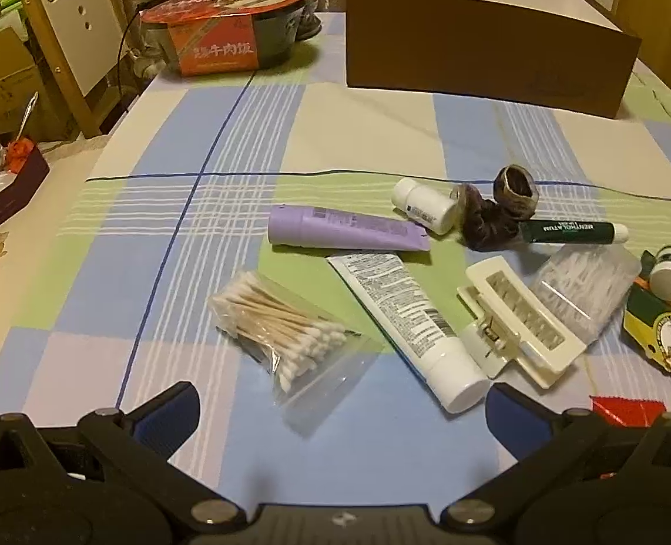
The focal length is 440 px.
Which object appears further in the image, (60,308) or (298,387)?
(60,308)

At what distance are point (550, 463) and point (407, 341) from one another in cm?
16.7

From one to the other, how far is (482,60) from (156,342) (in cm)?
42.2

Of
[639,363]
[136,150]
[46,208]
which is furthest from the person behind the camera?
[46,208]

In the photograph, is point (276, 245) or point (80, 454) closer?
point (80, 454)

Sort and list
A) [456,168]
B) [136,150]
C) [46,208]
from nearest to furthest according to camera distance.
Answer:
[456,168] → [136,150] → [46,208]

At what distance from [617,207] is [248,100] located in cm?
39.8

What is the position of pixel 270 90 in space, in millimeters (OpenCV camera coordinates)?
(-75, -209, 470)

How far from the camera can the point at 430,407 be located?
23.2cm

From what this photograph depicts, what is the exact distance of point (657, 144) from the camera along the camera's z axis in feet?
1.359

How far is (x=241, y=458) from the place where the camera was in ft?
0.706

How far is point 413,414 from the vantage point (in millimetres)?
230

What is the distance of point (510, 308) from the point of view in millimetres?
258

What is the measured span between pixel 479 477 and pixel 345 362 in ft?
0.334

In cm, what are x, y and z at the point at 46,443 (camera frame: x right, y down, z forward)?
(-6.1, 3.6, 7.2)

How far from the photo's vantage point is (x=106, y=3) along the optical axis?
0.973m

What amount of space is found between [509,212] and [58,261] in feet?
1.152

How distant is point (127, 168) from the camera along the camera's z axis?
1.267 feet

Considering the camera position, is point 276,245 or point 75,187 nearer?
point 276,245

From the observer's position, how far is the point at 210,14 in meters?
0.424

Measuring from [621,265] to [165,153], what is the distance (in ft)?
1.341

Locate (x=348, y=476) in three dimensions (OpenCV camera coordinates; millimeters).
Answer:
(6, 105, 209)

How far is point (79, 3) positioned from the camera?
33.62 inches
